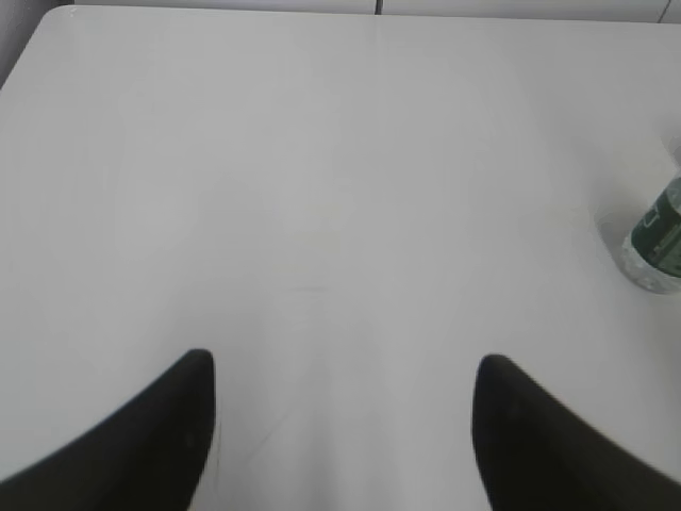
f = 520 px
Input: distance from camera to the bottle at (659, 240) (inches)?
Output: 15.6in
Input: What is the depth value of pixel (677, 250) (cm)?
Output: 38.7cm
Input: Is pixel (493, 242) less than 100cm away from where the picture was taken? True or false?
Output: true
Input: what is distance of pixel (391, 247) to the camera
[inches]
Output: 17.1in
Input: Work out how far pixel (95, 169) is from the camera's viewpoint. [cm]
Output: 47.3cm
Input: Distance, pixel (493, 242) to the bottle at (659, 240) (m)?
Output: 0.120m
